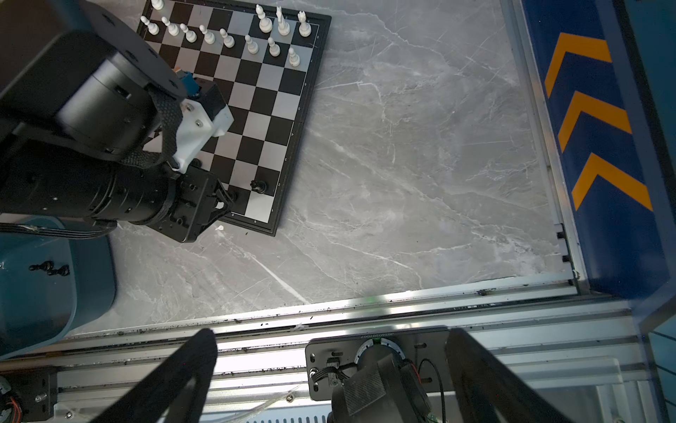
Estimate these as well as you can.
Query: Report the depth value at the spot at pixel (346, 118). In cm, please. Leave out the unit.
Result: 35.9
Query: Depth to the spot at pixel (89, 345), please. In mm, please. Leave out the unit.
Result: 385
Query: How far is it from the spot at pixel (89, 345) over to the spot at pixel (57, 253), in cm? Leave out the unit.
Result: 15.1
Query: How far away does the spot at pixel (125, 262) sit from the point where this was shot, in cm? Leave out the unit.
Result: 38.0
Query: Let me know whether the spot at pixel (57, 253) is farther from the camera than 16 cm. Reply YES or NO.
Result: YES
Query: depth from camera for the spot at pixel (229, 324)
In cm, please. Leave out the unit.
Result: 35.5
